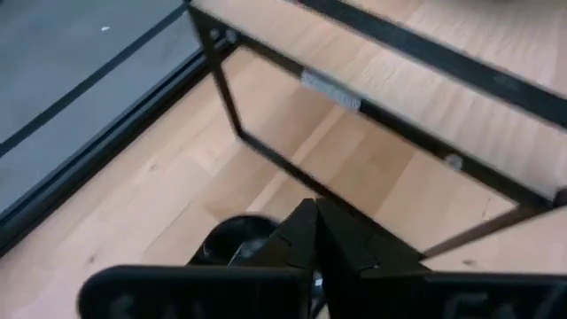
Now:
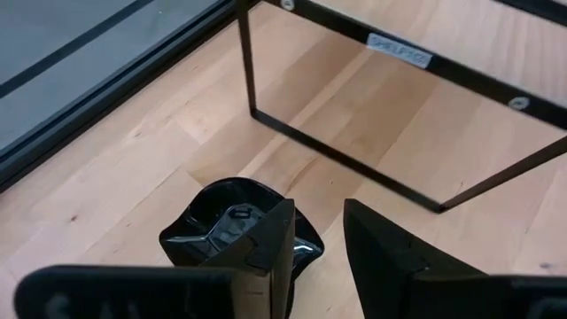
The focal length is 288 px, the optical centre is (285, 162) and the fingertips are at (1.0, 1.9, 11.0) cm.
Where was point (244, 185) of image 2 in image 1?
[253, 224]
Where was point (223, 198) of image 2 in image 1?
[236, 236]
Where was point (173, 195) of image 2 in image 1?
[189, 229]
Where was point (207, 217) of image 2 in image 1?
[223, 251]
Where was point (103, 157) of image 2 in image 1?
[120, 192]
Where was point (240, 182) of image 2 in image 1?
[250, 221]
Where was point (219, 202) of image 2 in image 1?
[232, 240]
